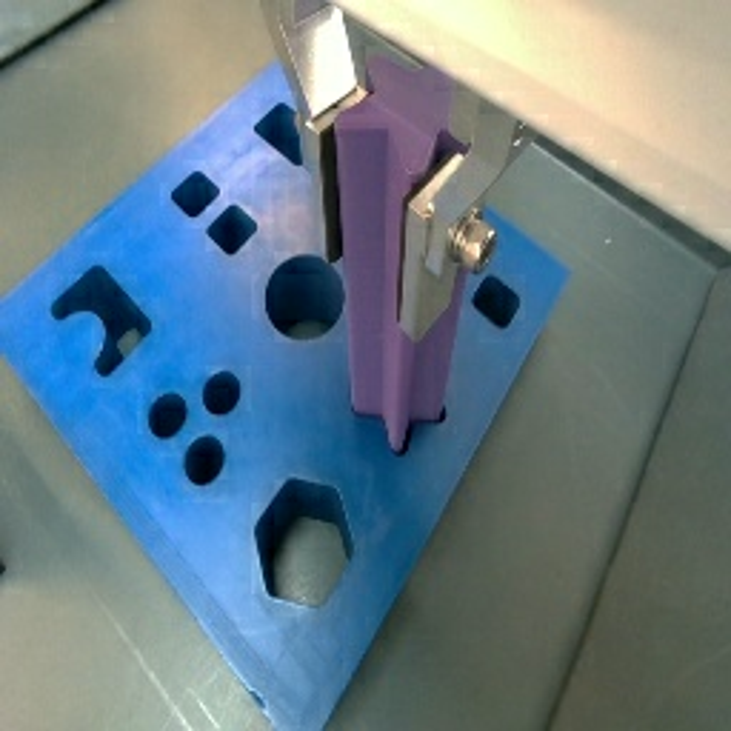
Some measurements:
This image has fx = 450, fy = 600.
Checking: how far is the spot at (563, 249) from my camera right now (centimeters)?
The spot at (563, 249) sits about 32.6 centimeters away.
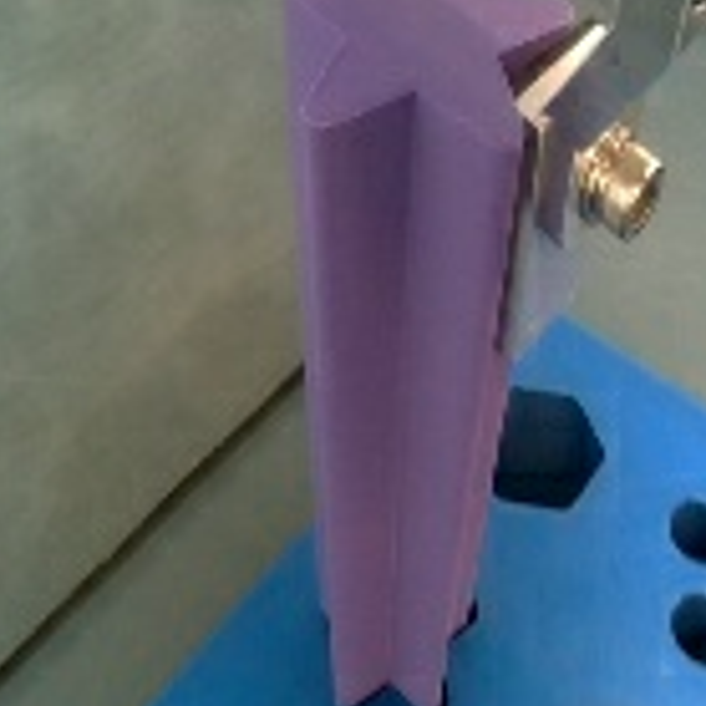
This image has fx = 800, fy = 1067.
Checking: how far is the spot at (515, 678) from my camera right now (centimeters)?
The spot at (515, 678) sits about 21.2 centimeters away.
